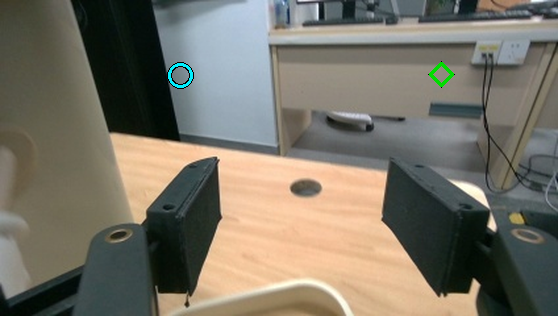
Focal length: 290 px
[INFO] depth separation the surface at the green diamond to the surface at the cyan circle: 1.9 feet.
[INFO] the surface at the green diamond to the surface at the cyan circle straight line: 4.8 feet.
